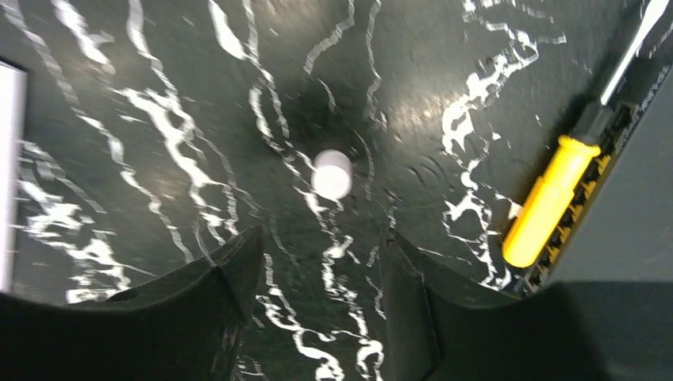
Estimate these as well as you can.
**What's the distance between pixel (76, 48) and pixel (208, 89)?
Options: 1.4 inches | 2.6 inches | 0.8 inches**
2.6 inches

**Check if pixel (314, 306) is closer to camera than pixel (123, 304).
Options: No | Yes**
No

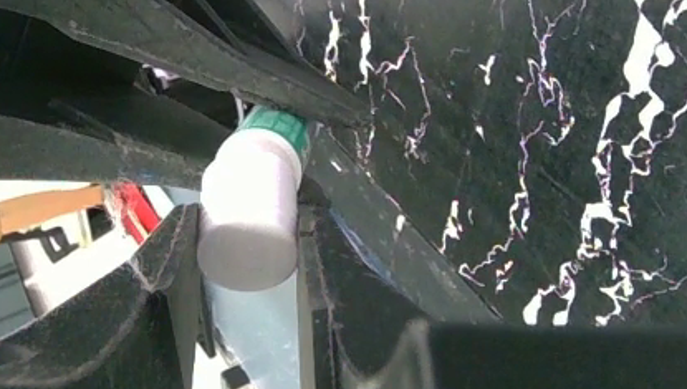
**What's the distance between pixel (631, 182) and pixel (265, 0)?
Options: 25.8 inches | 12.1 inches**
12.1 inches

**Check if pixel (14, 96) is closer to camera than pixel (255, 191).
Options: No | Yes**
No

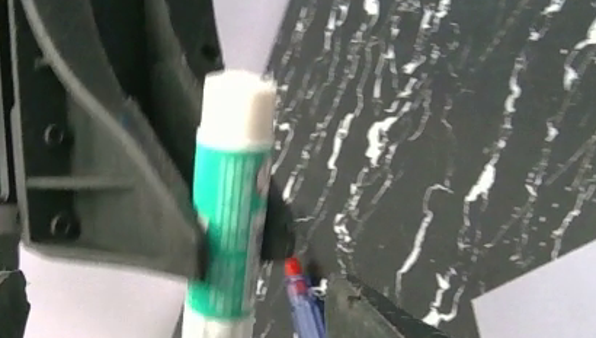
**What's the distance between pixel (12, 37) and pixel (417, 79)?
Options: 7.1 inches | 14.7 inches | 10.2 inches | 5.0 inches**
14.7 inches

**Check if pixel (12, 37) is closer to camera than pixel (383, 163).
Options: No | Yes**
Yes

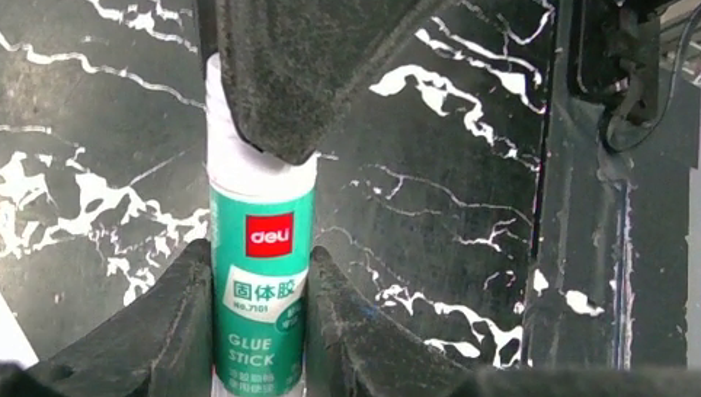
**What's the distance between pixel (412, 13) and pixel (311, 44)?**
0.6 inches

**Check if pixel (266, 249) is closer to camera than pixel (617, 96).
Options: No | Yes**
Yes

